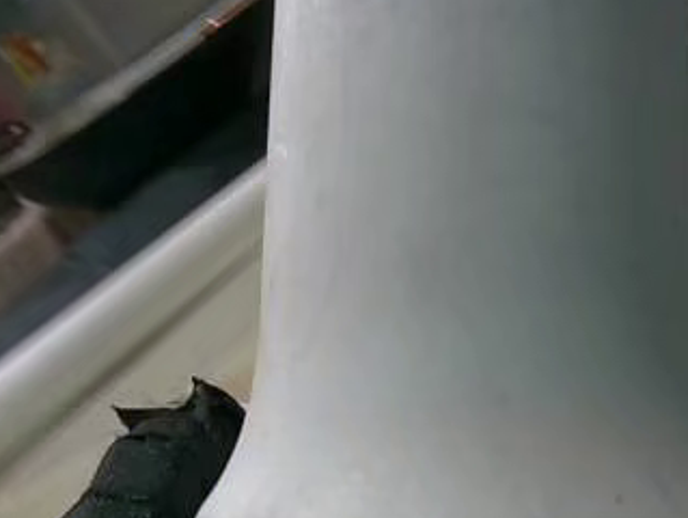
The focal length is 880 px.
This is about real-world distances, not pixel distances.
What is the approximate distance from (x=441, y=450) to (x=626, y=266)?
0.018m

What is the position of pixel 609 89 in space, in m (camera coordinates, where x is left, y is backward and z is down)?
(-0.019, -0.062, -0.012)

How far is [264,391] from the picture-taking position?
0.228 ft

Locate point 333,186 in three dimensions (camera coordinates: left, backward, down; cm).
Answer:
(0.1, -6.6, -0.5)

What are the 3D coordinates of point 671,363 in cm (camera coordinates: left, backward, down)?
(-2.3, -6.1, 0.7)

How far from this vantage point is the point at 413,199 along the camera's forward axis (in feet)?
0.204

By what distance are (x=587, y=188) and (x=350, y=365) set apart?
0.068 ft

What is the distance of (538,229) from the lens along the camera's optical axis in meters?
0.060

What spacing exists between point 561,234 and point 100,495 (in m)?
0.043

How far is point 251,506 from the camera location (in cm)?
6.3

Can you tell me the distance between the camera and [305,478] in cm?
6.1

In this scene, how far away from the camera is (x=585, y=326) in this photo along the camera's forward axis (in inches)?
2.33

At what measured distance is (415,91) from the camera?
6.3cm

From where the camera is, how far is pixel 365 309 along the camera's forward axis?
6.2 cm

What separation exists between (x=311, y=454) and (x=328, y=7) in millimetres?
34

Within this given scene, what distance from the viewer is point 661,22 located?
65 mm
